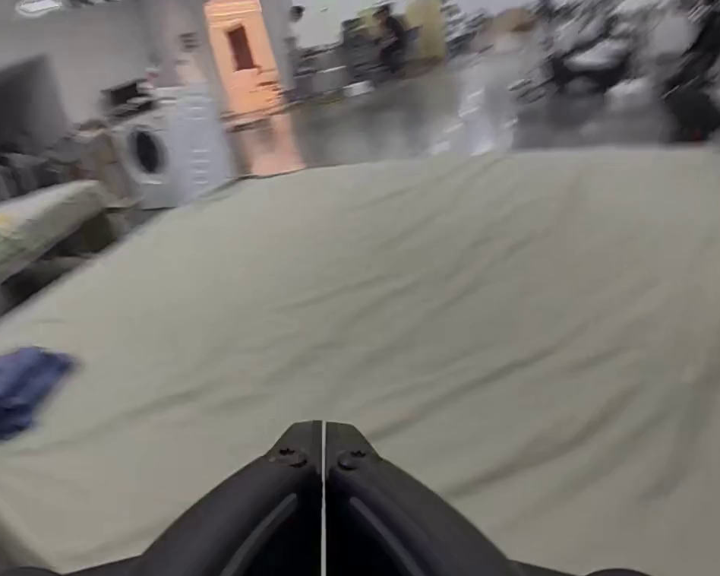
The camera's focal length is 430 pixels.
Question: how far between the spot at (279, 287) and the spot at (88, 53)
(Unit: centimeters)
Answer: 781.3 centimeters.

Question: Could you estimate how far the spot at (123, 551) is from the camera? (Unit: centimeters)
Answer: 31.9 centimeters.

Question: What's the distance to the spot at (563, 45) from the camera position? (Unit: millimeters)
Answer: 3294 millimeters.

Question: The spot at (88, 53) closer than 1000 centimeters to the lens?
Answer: Yep.

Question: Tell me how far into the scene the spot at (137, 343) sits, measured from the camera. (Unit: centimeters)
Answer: 63.1 centimeters.

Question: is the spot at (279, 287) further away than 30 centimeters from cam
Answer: Yep.

